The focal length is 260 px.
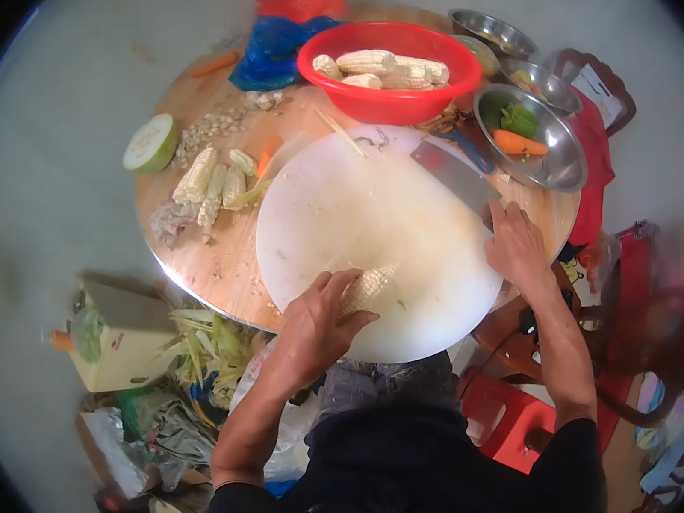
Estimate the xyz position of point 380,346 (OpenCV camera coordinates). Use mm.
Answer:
(56, 132, 366)

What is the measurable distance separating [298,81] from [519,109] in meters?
0.54

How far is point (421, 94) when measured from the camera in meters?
0.40

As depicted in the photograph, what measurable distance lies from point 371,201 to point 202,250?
0.33m

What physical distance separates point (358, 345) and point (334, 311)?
113mm

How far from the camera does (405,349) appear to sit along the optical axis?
0.36 m

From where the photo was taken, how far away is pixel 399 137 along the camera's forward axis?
0.46 meters

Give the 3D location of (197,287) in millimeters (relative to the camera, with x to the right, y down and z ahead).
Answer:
(-269, 57, 437)

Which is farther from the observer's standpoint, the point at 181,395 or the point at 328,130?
the point at 181,395

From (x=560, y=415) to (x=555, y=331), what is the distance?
0.15 meters

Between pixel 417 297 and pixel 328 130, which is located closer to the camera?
pixel 417 297

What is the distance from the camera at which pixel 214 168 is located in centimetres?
42.9

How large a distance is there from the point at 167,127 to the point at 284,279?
0.47 metres

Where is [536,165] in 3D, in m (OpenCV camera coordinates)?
(0.449, -0.214, 0.461)

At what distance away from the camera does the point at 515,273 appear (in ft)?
0.98

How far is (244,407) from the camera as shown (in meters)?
0.27

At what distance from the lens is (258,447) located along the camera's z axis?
0.26m

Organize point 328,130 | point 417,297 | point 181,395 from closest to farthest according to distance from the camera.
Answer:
point 417,297, point 328,130, point 181,395

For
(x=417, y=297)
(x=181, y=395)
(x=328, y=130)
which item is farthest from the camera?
(x=181, y=395)

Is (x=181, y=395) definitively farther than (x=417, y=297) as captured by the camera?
Yes

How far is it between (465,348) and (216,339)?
98.8cm

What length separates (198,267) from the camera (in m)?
0.45

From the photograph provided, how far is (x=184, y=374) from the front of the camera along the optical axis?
0.82m
